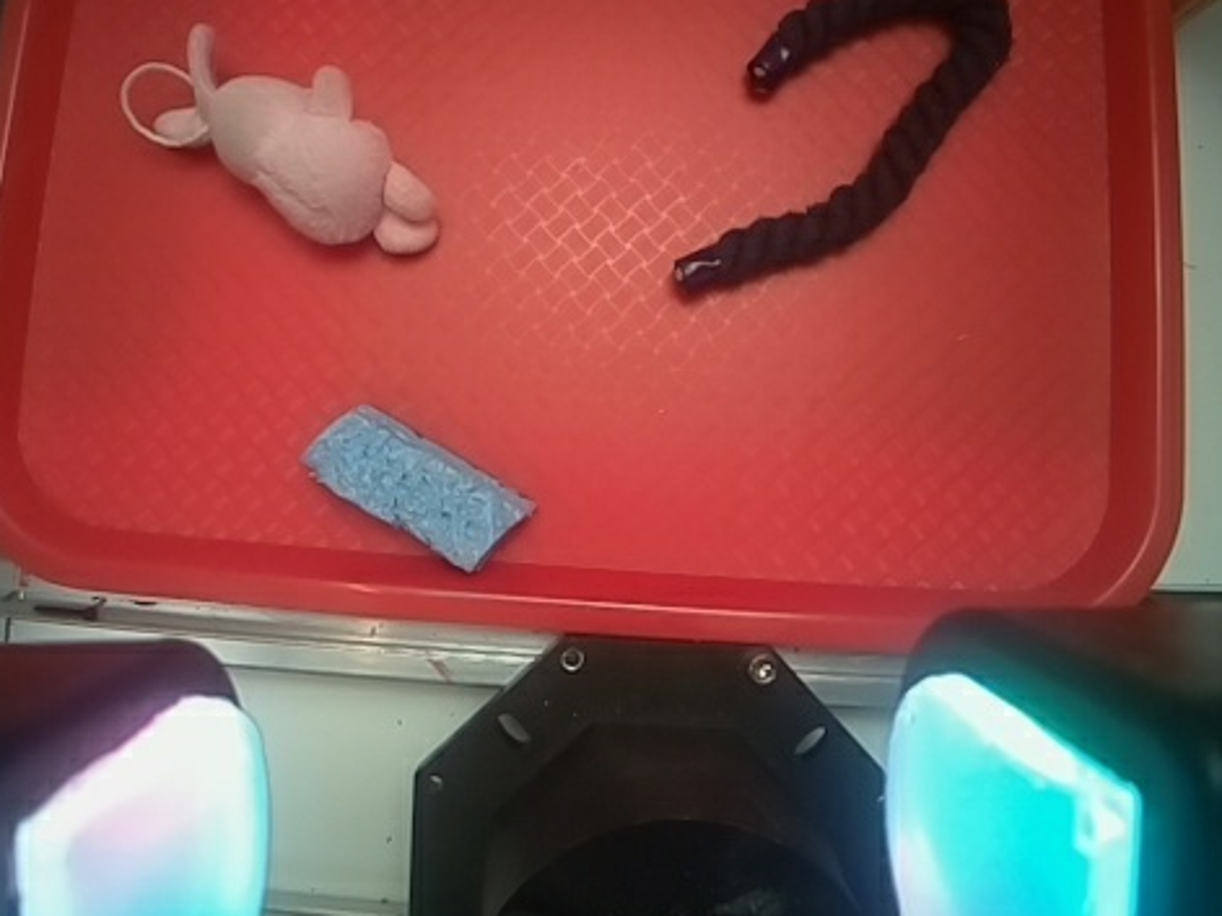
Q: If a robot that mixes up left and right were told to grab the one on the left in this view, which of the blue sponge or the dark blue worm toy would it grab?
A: the dark blue worm toy
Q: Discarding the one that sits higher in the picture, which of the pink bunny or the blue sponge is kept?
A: the blue sponge
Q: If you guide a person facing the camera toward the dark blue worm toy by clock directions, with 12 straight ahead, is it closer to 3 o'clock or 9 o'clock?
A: 9 o'clock
